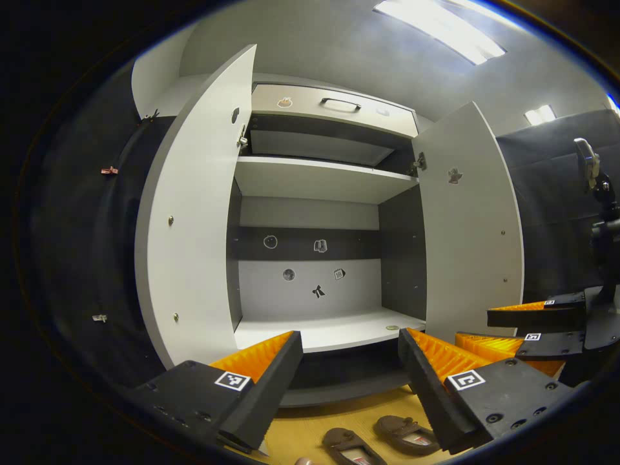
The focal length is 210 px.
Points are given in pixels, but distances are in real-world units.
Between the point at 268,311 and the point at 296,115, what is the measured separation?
0.67m

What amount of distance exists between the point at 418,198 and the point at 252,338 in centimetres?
59.4

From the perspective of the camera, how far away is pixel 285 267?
65.5 cm

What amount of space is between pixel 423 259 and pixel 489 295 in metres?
0.23

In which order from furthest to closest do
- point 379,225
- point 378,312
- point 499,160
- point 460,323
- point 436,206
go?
point 379,225, point 378,312, point 436,206, point 460,323, point 499,160

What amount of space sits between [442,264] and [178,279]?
1.608ft

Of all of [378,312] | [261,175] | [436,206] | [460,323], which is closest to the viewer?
[460,323]

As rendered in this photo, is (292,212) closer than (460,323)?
No

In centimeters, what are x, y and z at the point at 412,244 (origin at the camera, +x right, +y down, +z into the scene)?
(28.8, 3.9, 53.1)

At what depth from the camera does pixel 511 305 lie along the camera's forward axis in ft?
0.65

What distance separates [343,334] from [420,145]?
611 millimetres

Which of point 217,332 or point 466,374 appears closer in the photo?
point 466,374

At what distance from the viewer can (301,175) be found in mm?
507

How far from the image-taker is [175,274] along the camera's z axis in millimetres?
173

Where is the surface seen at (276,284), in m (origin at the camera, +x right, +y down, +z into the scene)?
(-0.111, 0.187, 0.641)

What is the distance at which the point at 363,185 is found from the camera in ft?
1.83

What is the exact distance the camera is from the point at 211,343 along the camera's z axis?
0.22 meters

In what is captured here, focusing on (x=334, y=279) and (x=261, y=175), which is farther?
(x=334, y=279)

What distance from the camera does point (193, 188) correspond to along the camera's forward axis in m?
0.22

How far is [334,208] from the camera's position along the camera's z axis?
0.71 m

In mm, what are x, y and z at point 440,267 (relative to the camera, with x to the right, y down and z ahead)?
(297, 94, 402)

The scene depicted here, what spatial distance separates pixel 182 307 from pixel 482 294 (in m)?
0.47

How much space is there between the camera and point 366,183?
545mm
